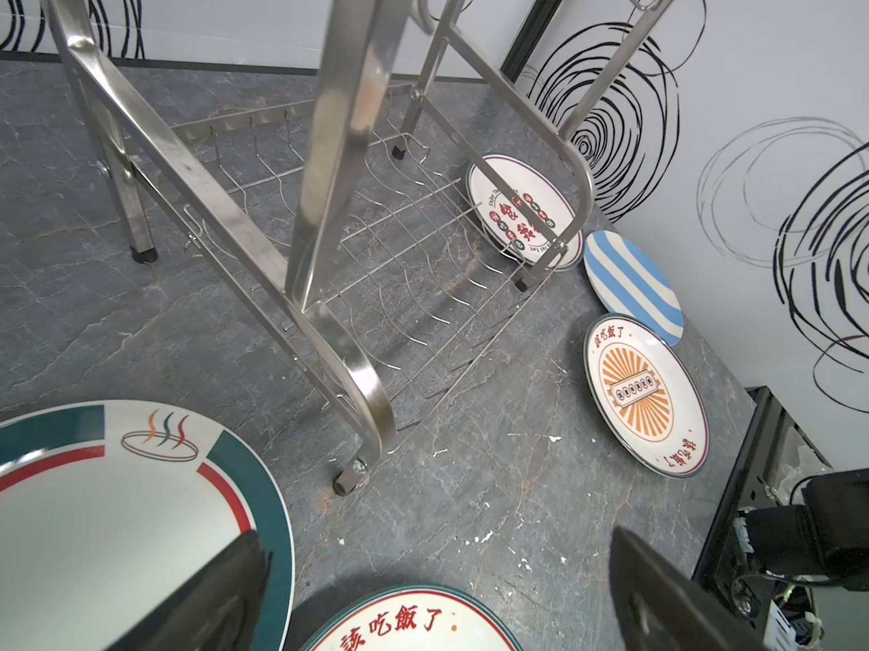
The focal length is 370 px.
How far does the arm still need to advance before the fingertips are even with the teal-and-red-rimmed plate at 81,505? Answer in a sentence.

That'd be 0.086 m.

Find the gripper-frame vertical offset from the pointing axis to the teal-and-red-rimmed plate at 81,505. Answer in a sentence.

It's 0.085 m down.

